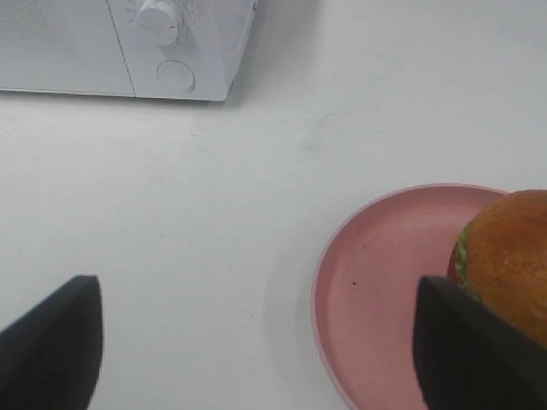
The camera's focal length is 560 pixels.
(1) Robot, how far forward along the tool axis is the pink plate at (382,292) from your fingertips? No need to be exact.
Solution: approx. 24 cm
(2) The burger at (544,270) — depth? No need to be exact.
Solution: approx. 30 cm
(3) how far is the pink plate at (382,292) off the gripper centerline, left or right? No need to be exact.
Solution: right: 9 cm
(4) Left or right of the gripper: the burger at (544,270)?
Solution: right
